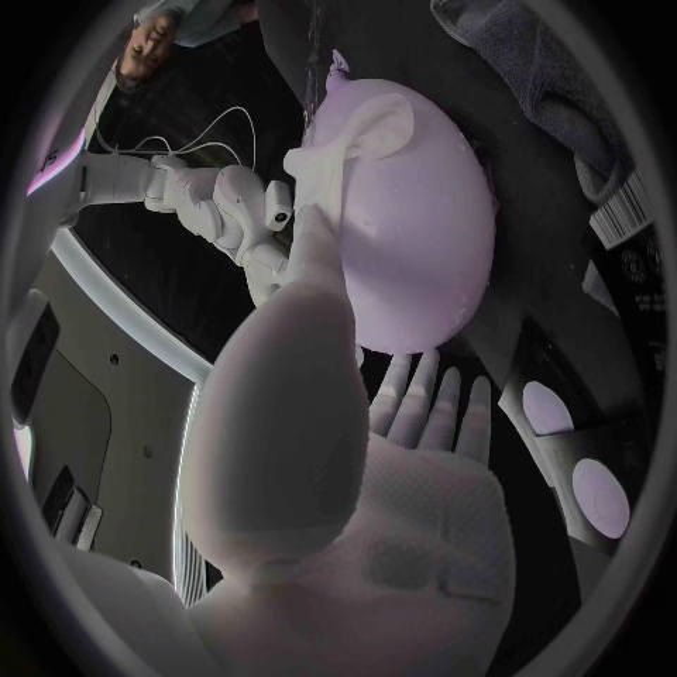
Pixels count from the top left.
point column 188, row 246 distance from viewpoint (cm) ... 96.0
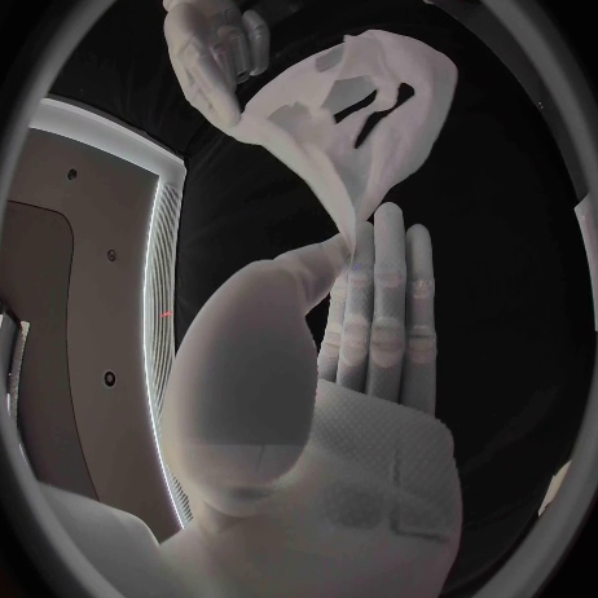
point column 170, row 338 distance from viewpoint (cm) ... 111.1
